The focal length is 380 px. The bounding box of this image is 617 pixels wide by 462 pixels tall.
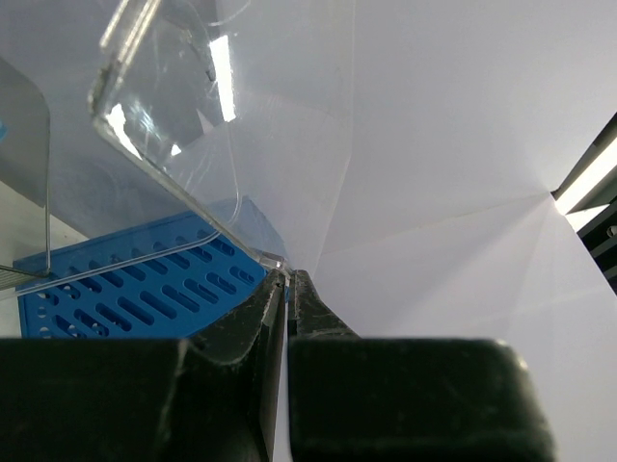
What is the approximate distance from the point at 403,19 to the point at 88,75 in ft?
1.17

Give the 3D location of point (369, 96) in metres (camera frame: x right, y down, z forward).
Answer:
(0.095, -0.193, 0.526)

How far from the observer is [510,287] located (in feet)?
2.66

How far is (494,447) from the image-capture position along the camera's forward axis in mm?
29

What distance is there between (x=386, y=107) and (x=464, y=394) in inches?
22.28

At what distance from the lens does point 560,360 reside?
2.414ft

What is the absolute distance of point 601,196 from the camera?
131.4 centimetres

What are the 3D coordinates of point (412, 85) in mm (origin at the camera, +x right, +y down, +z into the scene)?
(154, -208, 522)

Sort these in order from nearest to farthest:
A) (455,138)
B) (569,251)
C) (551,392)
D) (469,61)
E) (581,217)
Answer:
1. (469,61)
2. (455,138)
3. (551,392)
4. (569,251)
5. (581,217)

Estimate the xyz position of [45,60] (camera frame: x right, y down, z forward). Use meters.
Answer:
(-0.252, -0.173, 0.369)

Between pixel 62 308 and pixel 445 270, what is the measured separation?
28.99 inches

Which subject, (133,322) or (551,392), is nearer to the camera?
(133,322)

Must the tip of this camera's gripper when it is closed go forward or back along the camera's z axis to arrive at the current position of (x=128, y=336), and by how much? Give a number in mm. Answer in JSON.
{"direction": "forward", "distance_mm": 293}

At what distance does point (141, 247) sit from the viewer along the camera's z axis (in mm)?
459

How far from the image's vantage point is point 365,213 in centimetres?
80.4

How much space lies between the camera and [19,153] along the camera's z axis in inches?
18.04

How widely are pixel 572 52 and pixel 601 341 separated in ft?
1.81

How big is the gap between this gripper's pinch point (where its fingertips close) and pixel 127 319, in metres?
0.37

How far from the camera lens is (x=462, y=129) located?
2.055 feet

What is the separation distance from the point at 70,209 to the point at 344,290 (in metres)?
0.58

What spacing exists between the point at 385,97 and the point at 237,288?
1.095 feet

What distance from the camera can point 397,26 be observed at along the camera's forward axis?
44.0cm

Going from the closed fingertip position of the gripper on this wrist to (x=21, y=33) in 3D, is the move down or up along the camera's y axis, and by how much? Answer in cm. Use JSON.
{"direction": "up", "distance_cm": 20.0}

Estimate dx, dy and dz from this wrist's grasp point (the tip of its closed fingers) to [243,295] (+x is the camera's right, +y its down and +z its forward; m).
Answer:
(-0.062, 0.054, 0.294)

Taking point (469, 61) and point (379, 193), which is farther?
point (379, 193)

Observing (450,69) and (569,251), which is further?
(569,251)

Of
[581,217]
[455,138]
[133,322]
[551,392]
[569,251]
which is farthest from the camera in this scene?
[581,217]
